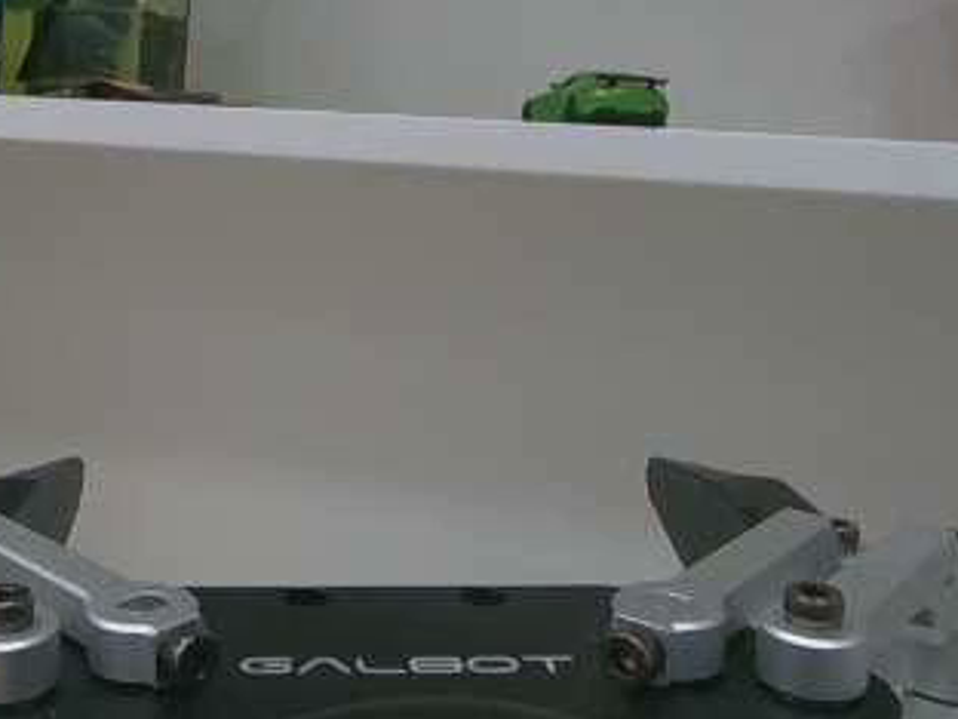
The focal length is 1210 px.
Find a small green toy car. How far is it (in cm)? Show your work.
Position in the image: (591, 96)
Edges: (536, 95), (668, 101)
Apparent size = sqrt((668 - 536)^2 + (101 - 95)^2) = 132 px
True size ≈ 5.6 cm
Distance from the camera = focal length * true size / apparent size = 1210 * 5.6 / 132 = 51.3 cm
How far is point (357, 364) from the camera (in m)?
0.703
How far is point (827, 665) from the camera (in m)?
0.131
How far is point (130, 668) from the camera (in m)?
0.132
